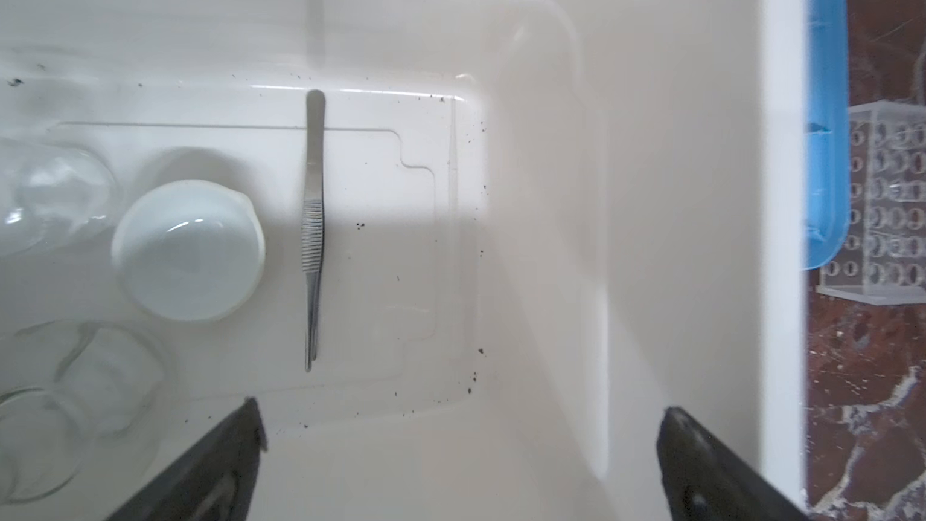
The small white dish at pixel <188, 258> — how far ahead of the fingertips along the approach axis in centimetres?
=> 12.0
how far left or right do the fingers have to go to be in line with the metal tweezers at pixel <313, 228>
(in centimetres)
=> left: 8.0
How far must the jaws travel forward to reach the level of the metal tweezers at pixel <313, 228> in centimetres?
=> 14.1
